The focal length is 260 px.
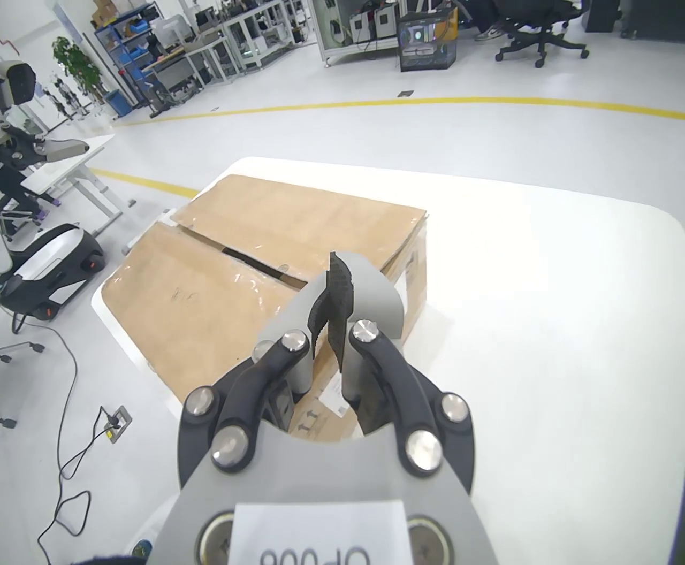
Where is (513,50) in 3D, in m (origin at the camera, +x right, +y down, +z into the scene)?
(1.530, -1.887, 2.023)

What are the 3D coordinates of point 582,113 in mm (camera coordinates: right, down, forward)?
(1518, -965, 1429)

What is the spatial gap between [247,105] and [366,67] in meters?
1.48

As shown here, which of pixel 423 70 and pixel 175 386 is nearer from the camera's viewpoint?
pixel 175 386

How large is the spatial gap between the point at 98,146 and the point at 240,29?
157.91 inches

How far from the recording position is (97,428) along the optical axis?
1.06 m

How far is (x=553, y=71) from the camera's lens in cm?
178.3

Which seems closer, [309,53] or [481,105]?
[481,105]

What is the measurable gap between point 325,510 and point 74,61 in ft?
25.55

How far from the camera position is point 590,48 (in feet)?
6.19

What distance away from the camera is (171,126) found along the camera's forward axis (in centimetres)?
349.4

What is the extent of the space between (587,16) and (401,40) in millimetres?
1834

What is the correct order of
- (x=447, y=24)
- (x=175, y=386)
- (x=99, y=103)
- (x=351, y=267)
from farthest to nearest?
1. (x=99, y=103)
2. (x=447, y=24)
3. (x=175, y=386)
4. (x=351, y=267)

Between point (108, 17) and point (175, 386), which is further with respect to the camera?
point (108, 17)

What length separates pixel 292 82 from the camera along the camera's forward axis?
3.14m

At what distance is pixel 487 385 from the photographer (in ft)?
0.90

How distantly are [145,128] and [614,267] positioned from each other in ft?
17.63

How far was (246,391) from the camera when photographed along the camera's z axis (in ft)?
0.23

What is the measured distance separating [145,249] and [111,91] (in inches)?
271.87

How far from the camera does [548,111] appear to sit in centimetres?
152.0

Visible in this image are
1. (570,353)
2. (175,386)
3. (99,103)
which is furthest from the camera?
(99,103)

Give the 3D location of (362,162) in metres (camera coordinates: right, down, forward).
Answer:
(0.173, -0.718, 1.709)

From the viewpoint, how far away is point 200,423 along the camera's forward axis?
65mm
